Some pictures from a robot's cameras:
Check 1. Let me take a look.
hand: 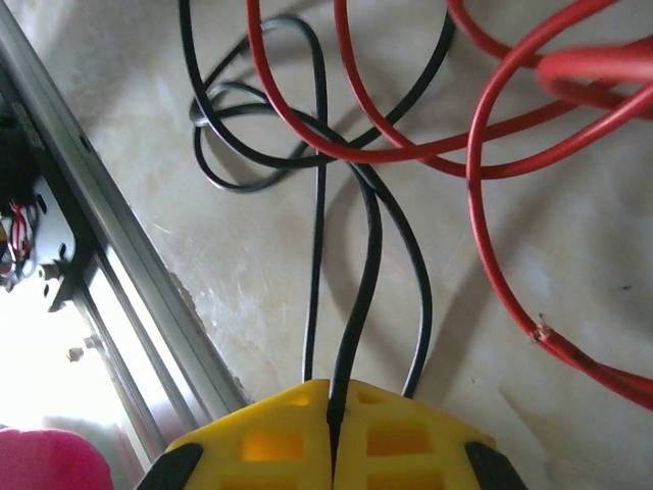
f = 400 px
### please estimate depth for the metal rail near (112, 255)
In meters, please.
0.204 m

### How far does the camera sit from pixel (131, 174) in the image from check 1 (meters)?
0.193 m

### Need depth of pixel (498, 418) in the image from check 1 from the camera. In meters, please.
0.104 m

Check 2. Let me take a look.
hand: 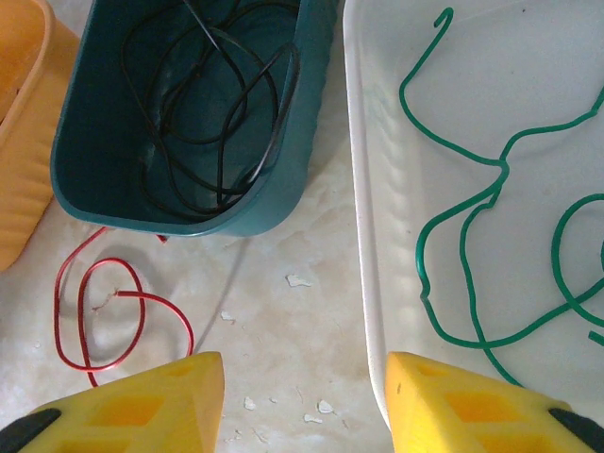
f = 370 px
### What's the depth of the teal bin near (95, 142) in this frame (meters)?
0.249 m

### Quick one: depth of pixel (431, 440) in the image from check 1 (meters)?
0.065 m

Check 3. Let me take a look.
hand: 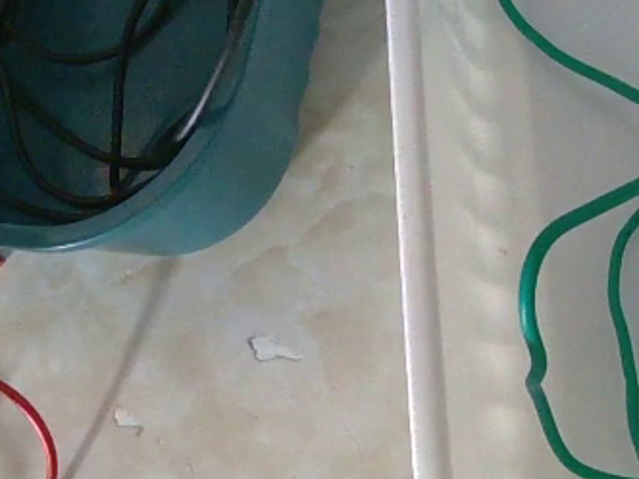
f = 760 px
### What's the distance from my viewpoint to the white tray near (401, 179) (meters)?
0.150 m

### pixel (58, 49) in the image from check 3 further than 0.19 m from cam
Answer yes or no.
yes

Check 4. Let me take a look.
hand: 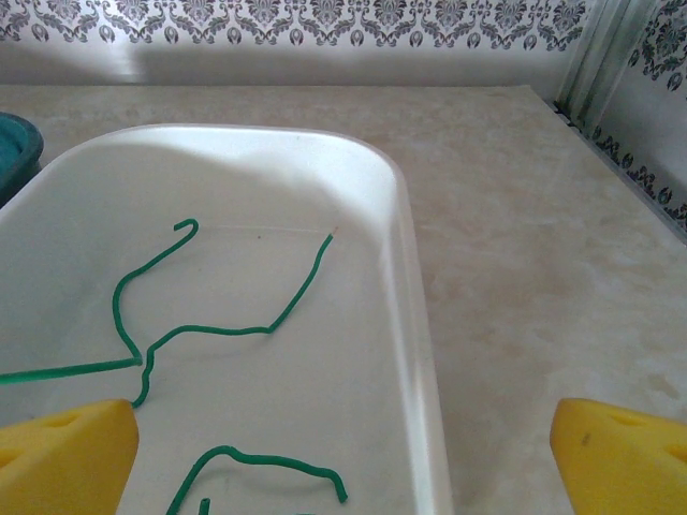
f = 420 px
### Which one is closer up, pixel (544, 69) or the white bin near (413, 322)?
the white bin near (413, 322)

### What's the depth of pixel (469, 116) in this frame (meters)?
0.392 m

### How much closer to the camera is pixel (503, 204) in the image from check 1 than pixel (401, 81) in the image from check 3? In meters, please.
0.055 m

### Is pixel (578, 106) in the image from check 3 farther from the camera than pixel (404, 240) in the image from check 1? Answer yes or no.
yes

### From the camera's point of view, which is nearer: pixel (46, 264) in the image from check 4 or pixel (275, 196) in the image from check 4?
pixel (46, 264) in the image from check 4

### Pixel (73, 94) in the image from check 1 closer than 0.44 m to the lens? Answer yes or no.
yes

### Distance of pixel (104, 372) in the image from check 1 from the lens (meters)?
0.221 m

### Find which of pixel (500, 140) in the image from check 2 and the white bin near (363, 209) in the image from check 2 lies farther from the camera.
pixel (500, 140) in the image from check 2

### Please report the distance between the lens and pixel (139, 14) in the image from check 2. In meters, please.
0.271 m

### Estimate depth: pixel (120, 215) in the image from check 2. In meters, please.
0.250 m

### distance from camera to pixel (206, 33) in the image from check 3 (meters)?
0.249 m

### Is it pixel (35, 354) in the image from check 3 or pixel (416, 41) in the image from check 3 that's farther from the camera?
pixel (35, 354) in the image from check 3

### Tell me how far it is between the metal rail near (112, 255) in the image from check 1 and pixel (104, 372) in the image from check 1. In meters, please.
0.068 m

